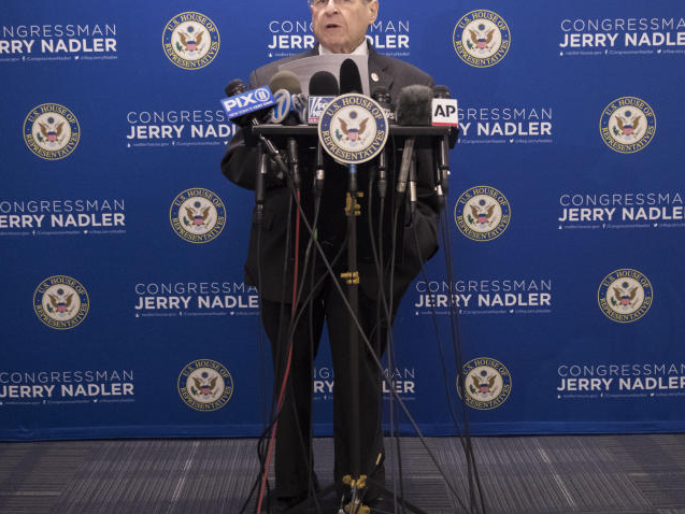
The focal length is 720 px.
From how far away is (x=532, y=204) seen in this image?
288cm

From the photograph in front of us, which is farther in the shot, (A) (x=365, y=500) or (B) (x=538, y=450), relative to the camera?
(B) (x=538, y=450)

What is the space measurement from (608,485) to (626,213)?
3.47ft

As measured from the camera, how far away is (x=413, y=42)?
278cm

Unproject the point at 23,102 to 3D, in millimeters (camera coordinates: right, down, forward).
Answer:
(-1252, -605, 2804)

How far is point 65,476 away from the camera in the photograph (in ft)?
8.60

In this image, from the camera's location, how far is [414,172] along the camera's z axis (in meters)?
1.65

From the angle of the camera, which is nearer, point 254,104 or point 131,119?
point 254,104

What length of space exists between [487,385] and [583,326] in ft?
1.51

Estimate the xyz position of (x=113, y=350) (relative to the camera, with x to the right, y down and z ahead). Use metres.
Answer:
(-0.94, 0.38, 2.95)

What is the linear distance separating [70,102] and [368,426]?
172 centimetres

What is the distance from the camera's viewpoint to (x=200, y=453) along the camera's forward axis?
2.83 m

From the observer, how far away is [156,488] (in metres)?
2.53

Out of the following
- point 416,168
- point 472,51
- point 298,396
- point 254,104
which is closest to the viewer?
point 254,104

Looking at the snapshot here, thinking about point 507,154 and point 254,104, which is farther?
point 507,154

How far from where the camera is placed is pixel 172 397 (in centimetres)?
297

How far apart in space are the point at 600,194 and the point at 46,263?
88.1 inches

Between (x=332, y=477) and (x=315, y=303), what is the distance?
0.76 meters

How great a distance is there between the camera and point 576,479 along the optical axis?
8.40 feet

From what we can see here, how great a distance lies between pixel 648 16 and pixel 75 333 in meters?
2.60

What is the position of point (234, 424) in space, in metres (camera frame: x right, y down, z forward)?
(-0.44, 0.69, 2.98)

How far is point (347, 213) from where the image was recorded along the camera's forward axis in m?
1.65

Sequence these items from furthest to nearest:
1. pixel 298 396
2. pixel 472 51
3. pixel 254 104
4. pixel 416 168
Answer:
1. pixel 472 51
2. pixel 298 396
3. pixel 416 168
4. pixel 254 104
